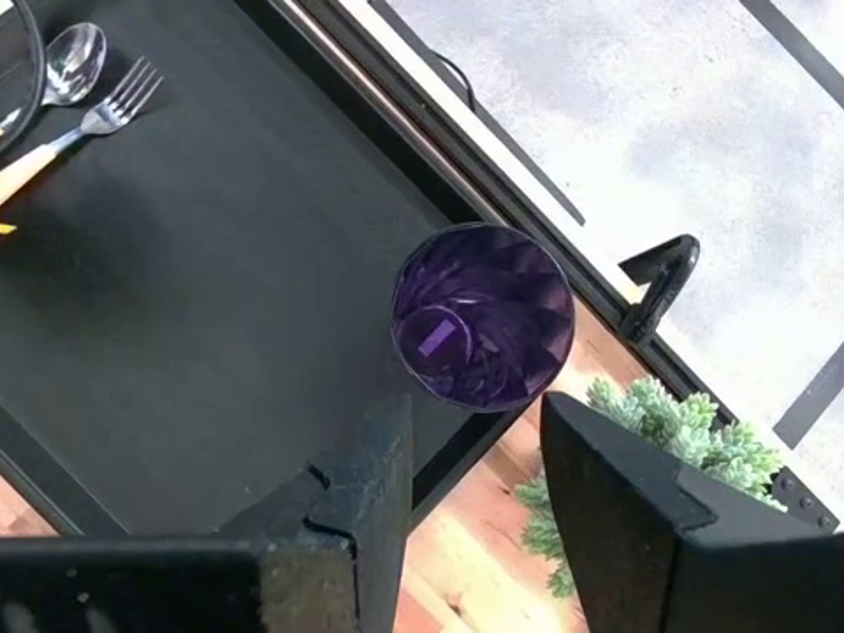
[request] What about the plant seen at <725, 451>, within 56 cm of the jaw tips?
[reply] yes
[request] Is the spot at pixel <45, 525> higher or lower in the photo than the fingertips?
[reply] lower
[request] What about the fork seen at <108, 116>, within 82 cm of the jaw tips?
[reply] yes
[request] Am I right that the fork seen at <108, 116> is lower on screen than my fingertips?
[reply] no
